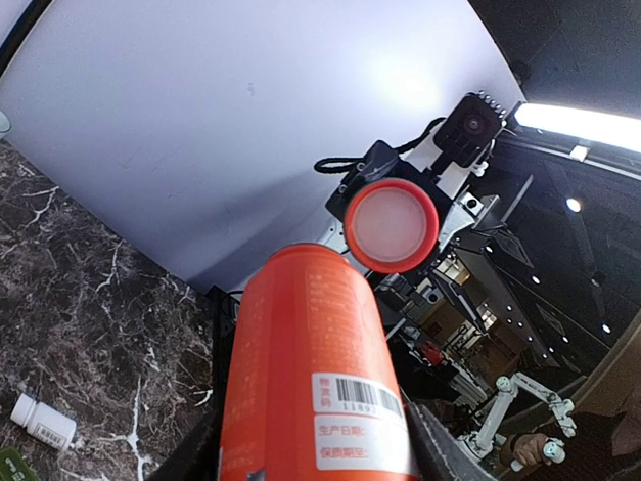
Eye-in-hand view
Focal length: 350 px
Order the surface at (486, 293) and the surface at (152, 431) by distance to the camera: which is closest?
The surface at (152, 431)
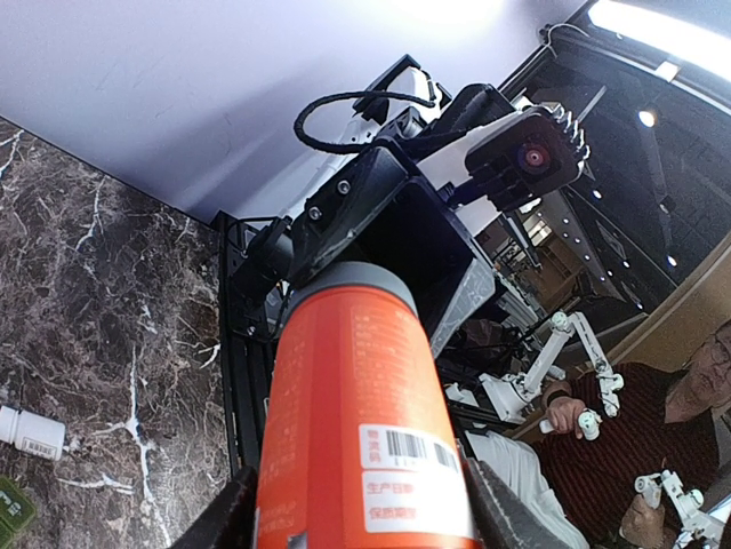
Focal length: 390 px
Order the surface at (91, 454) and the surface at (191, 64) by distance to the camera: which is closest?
The surface at (91, 454)
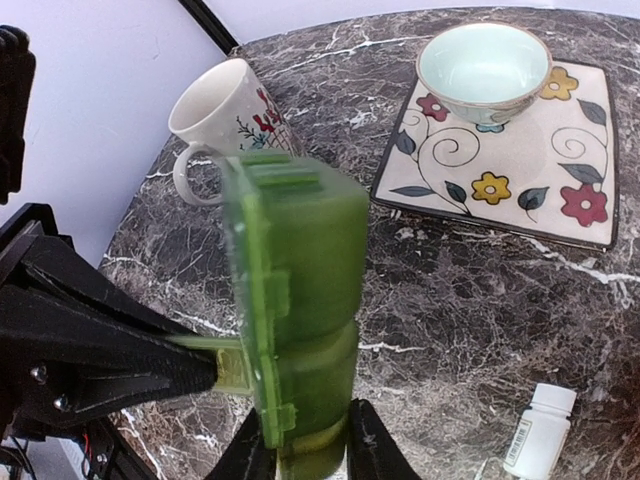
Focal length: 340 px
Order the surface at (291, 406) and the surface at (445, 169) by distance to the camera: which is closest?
The surface at (291, 406)
